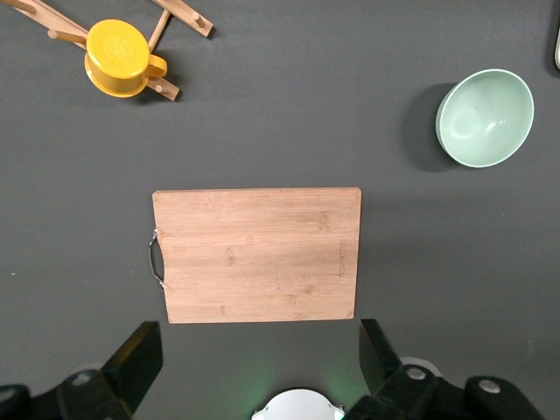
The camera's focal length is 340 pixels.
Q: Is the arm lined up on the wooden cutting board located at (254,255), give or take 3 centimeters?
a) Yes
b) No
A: b
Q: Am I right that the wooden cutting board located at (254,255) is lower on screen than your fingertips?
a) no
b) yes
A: a
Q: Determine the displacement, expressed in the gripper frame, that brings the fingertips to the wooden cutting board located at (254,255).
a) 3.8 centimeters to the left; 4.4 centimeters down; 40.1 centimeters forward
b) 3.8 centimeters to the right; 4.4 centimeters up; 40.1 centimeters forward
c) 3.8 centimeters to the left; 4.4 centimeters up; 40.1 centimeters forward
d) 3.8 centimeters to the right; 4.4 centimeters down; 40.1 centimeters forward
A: a
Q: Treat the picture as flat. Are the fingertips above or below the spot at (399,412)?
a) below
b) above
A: b
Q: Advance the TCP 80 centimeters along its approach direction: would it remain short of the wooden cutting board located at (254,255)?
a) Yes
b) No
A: b
